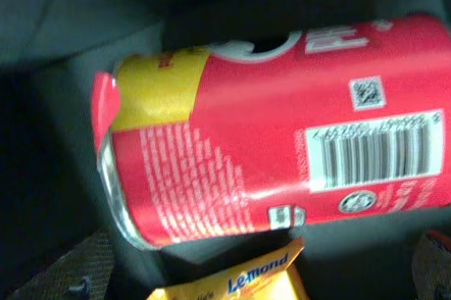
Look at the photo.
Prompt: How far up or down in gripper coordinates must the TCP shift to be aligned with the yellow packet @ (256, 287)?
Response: Down: 2.0in.

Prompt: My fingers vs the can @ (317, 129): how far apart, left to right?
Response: Right: 0.6in.

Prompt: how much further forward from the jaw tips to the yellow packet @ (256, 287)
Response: 1.1in.

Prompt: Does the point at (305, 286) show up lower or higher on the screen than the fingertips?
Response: Lower.

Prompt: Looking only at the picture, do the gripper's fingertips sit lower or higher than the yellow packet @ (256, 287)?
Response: Higher.

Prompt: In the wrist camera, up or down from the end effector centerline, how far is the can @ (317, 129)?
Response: Up: 1.4in.

